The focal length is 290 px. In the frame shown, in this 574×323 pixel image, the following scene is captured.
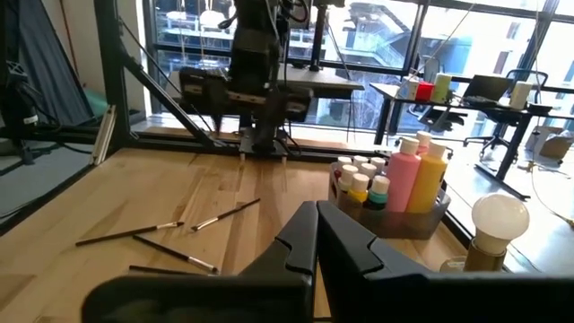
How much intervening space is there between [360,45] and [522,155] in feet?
7.63

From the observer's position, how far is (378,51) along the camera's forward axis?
3419 mm

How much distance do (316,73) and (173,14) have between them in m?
2.64

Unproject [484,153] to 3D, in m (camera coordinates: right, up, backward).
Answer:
(2.275, 0.088, -3.424)

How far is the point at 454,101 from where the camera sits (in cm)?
235.6

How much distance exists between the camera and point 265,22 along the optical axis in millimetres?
392

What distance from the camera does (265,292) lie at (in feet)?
0.11

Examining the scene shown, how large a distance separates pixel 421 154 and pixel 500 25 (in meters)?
3.90

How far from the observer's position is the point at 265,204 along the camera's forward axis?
0.56 metres

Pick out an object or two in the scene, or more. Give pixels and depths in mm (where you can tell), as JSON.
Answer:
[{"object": "tiny white-capped bottles", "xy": [360, 176], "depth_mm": 488}, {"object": "tall pink bottle", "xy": [403, 179], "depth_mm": 487}, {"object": "clear tray", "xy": [421, 218]}]

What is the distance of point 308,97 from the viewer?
40.3 cm

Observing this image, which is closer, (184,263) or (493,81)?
(184,263)

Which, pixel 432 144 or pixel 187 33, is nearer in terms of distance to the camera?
pixel 432 144

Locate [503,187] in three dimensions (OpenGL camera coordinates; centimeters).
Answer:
(205.3, -25.1, -281.0)

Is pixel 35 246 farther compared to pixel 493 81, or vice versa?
pixel 493 81

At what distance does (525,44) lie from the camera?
11.146 feet

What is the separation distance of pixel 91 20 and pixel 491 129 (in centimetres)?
461.5

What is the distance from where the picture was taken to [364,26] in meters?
3.33
